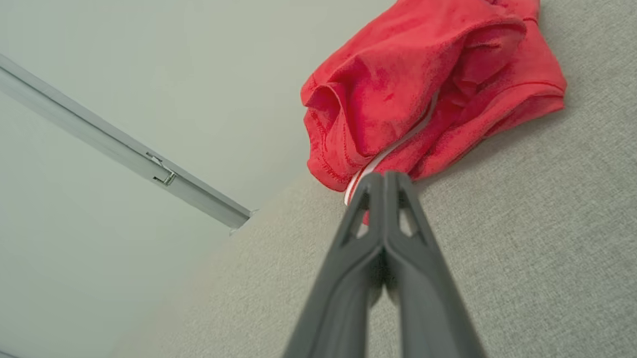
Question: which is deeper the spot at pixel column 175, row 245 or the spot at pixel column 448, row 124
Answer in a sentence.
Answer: Between the spot at pixel column 175, row 245 and the spot at pixel column 448, row 124, the more distant from the lens is the spot at pixel column 175, row 245.

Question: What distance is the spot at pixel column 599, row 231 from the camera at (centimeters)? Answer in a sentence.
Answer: From the viewpoint of this photo, the spot at pixel column 599, row 231 is 16.4 cm away.

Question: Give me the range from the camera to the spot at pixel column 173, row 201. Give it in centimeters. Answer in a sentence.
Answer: The spot at pixel column 173, row 201 sits 88.6 cm from the camera.

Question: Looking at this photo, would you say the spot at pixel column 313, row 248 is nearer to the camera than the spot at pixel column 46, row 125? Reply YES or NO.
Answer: YES

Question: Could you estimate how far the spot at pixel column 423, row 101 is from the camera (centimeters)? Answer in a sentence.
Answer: The spot at pixel column 423, row 101 sits 24.3 cm from the camera.

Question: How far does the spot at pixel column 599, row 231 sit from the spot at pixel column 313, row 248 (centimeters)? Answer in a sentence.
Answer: The distance separating the spot at pixel column 313, row 248 and the spot at pixel column 599, row 231 is roughly 22.4 cm.

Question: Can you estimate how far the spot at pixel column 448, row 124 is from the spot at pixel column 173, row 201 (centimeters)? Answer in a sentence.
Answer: Measured in 3D, the distance from the spot at pixel column 173, row 201 to the spot at pixel column 448, row 124 is 73.3 cm.

